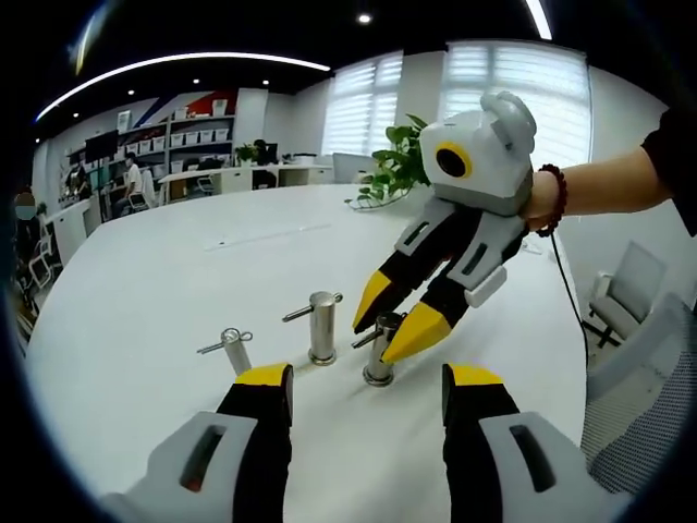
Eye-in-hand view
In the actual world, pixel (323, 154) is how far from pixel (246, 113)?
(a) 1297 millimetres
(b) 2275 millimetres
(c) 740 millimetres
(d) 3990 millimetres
b
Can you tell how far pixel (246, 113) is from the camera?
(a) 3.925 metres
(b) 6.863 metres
a
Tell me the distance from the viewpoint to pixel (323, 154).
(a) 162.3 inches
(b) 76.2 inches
a
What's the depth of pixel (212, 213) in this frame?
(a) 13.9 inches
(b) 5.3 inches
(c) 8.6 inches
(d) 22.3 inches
d
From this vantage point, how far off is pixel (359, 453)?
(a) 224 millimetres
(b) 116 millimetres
b
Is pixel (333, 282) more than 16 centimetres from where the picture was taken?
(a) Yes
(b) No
a
